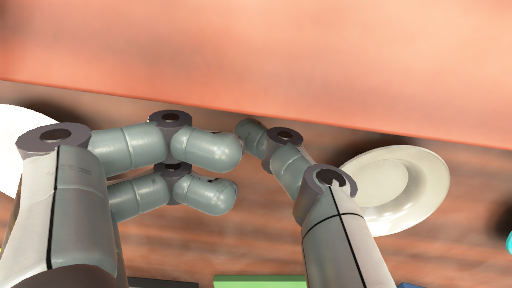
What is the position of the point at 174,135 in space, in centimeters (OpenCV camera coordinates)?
(-3.0, -0.3, 8.3)

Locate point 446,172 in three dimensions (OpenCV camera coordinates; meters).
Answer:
(0.142, 0.021, 0.171)

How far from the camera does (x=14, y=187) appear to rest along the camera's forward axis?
0.189 meters

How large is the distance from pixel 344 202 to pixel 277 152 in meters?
0.038

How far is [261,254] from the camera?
10.39 inches

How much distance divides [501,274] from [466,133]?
0.352 meters

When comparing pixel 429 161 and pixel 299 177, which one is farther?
pixel 429 161

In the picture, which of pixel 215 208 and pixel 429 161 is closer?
pixel 215 208

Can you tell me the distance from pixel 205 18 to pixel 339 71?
36mm

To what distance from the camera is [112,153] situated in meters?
0.072

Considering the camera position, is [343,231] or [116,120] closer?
[343,231]

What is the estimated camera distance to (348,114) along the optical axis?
0.067 m

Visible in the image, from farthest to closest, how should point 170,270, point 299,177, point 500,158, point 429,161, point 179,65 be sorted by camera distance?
1. point 170,270
2. point 500,158
3. point 429,161
4. point 299,177
5. point 179,65

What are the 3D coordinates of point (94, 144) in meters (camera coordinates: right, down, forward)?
(-0.049, 0.000, 0.069)

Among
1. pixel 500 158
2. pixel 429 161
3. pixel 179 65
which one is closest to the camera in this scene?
pixel 179 65

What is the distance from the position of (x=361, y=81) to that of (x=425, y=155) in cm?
14.0

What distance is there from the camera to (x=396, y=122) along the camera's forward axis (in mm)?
68

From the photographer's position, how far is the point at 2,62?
6.1 centimetres

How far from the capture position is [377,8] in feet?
0.174

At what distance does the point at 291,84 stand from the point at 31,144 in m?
0.073

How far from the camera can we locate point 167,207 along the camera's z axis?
0.225m

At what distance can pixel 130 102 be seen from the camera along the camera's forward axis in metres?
0.167

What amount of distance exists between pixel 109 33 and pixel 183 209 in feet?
0.643
